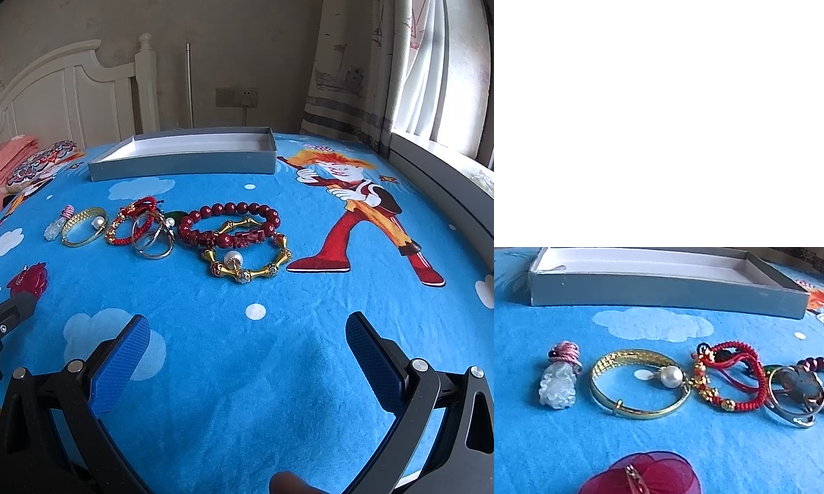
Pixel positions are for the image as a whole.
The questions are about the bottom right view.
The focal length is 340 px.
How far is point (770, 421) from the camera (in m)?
0.19
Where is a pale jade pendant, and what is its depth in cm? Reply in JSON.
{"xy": [556, 386], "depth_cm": 19.0}
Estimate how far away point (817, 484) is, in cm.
15.4
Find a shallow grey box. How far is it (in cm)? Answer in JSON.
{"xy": [665, 292], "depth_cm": 30.0}
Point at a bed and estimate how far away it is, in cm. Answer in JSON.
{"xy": [500, 471], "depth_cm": 15.6}
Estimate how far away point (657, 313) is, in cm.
29.6
